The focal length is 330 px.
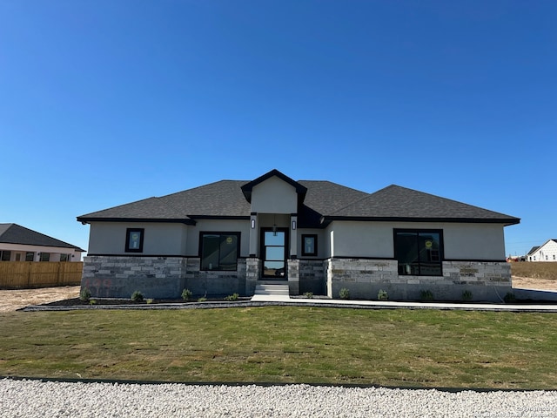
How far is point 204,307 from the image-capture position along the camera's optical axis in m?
12.2

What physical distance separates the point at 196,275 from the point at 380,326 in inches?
397

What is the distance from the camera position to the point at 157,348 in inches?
289

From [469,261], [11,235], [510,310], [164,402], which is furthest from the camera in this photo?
[11,235]

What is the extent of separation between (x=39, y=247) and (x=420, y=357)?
116 feet

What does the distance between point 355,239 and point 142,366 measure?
11.0m

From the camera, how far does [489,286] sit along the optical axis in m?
14.7

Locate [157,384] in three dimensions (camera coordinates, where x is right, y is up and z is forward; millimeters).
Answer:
(-1882, -2718, 5152)

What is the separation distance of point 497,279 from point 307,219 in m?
9.09

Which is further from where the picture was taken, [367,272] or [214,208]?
[214,208]

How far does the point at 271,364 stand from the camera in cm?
627

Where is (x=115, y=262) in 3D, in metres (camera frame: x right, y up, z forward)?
(-8.03, -2.63, 16.36)

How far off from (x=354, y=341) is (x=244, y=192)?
1034 centimetres

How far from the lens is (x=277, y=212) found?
16547 mm

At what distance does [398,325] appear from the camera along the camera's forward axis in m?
10.1

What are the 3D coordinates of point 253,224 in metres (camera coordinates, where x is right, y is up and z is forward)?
(-1.22, -0.75, 16.36)

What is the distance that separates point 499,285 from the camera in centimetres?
1471

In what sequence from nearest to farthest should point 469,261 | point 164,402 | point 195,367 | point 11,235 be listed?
1. point 164,402
2. point 195,367
3. point 469,261
4. point 11,235

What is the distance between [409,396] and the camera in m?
4.86

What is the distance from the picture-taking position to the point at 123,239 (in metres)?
16.6

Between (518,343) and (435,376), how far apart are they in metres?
4.15

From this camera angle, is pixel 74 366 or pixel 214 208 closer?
pixel 74 366

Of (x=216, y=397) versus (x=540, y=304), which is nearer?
(x=216, y=397)
